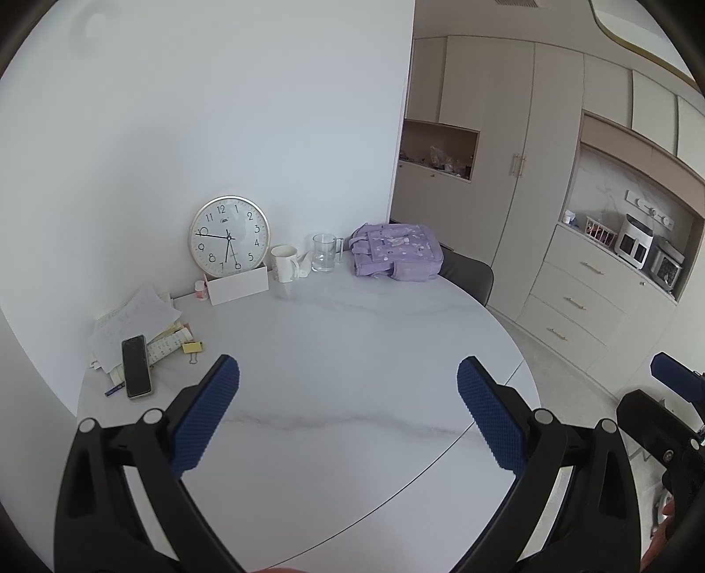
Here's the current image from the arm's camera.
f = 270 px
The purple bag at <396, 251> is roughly 34.0 cm across.
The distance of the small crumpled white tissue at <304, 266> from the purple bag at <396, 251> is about 33.0 cm.
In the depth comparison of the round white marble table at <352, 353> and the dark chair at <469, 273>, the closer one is the round white marble table.
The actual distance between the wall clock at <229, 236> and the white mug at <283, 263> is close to 19.3 cm.
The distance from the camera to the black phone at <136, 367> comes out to 46.8 cm.
